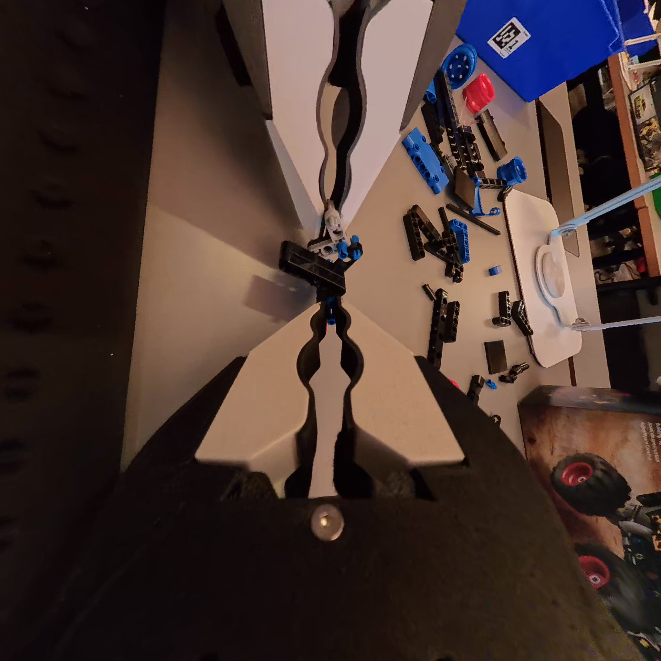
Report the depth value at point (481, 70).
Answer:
35.1cm
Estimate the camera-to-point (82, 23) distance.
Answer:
10.8cm
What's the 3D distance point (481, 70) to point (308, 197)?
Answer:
39.6cm
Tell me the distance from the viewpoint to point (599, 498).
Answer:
24.2cm
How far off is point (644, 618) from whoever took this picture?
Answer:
22.2cm
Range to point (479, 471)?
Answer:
6.2cm
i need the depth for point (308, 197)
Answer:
13.5cm
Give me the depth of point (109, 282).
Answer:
10.5cm
